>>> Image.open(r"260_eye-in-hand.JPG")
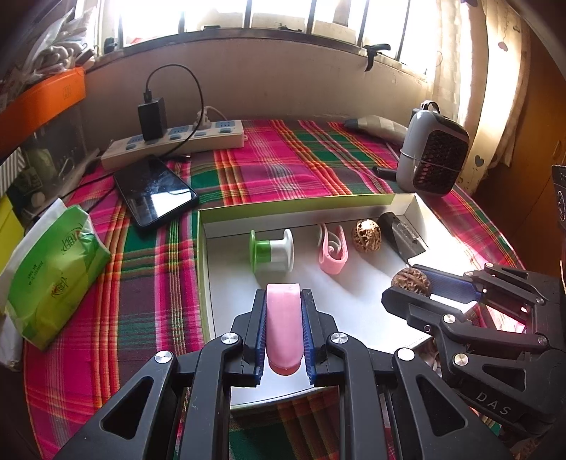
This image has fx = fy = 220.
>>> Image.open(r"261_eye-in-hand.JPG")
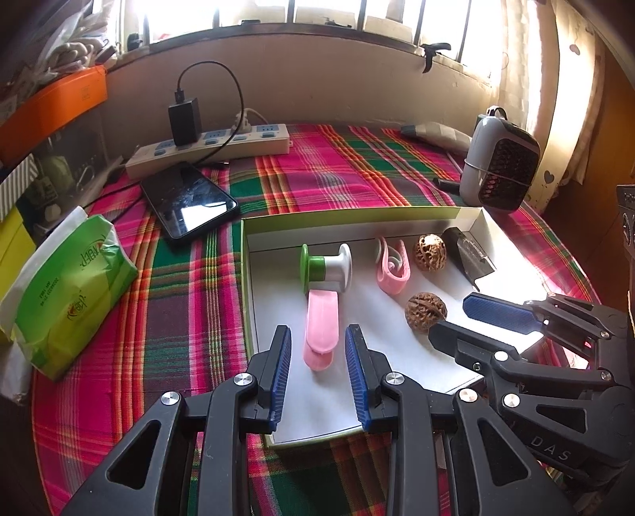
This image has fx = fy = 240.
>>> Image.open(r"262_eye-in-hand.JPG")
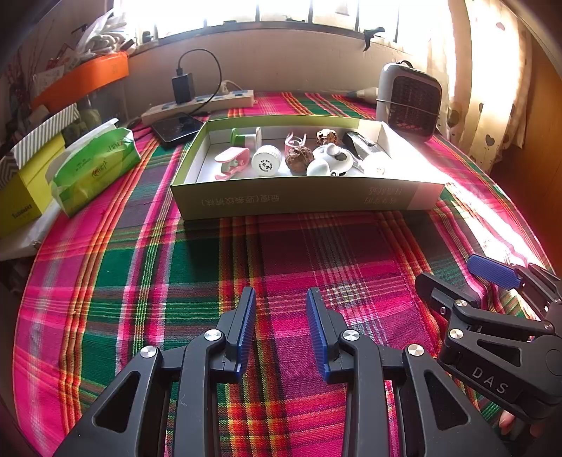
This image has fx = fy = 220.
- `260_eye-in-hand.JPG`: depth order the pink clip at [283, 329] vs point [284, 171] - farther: point [284, 171]
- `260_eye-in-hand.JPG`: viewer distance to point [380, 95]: 46 cm
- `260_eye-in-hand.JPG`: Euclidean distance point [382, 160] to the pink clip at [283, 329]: 38 cm
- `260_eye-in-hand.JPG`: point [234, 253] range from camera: 19 cm
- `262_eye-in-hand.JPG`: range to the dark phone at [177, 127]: 30 cm
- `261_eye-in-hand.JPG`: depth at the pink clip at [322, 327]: 13 cm
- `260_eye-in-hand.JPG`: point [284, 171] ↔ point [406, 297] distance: 23 cm
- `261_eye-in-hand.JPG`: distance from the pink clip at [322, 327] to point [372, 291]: 6 cm
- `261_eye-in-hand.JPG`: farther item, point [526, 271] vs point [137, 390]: point [526, 271]
